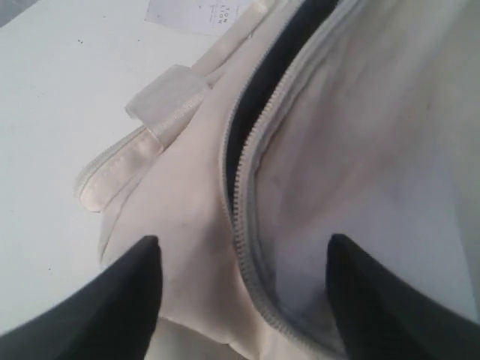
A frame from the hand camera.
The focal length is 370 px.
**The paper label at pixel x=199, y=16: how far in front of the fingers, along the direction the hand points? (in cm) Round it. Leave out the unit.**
33

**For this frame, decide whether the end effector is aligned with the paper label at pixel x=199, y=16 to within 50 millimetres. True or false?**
false

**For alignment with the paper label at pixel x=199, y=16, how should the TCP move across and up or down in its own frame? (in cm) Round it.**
left by 4, up by 8

